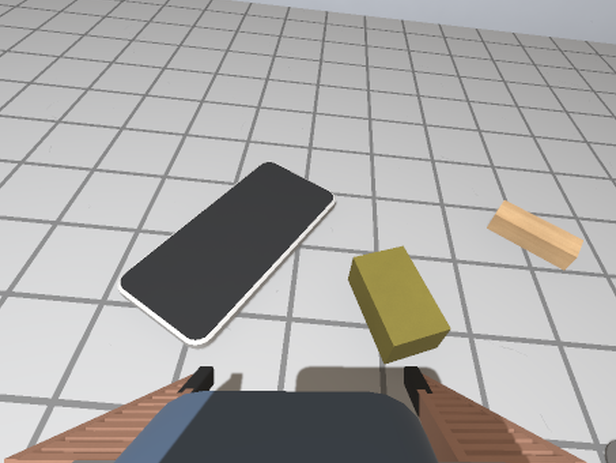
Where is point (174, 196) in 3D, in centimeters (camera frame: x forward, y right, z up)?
(28.6, -9.8, 2.6)

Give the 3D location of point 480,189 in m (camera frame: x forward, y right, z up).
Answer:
(0.311, 0.144, 0.034)

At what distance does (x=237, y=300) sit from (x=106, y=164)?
0.554ft

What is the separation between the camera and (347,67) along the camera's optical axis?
432mm

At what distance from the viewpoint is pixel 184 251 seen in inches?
9.67

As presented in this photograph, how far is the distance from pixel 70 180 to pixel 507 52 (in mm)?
525

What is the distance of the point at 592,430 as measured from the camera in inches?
7.75

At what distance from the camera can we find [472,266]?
0.854 feet

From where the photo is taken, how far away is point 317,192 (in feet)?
0.939

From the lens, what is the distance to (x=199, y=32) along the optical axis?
0.465 meters

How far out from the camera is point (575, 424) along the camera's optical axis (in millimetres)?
199

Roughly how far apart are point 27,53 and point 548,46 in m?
0.642

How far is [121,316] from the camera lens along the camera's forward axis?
0.224 metres

